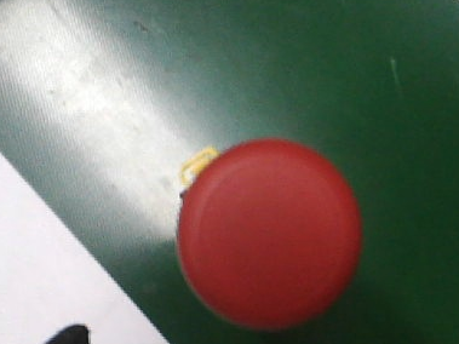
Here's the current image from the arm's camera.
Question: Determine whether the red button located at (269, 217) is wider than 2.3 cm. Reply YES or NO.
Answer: YES.

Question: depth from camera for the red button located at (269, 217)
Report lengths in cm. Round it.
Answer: 11

